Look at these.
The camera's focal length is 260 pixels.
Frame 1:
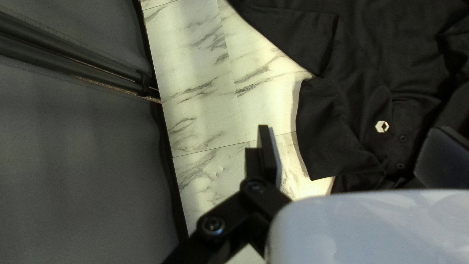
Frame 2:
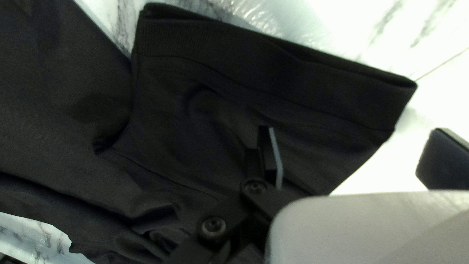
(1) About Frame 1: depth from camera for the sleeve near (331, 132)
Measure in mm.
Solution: 453
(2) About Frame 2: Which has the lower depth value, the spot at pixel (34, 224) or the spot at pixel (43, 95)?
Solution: spot at pixel (43, 95)
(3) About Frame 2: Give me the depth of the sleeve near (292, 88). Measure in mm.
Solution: 156
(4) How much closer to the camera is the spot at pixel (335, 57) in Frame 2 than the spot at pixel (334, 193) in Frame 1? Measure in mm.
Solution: 330
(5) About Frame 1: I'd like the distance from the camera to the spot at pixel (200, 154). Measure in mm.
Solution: 527
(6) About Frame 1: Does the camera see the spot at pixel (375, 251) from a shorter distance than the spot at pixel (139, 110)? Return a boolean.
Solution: True
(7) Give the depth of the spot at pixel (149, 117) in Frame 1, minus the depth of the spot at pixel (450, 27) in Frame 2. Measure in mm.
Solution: 409
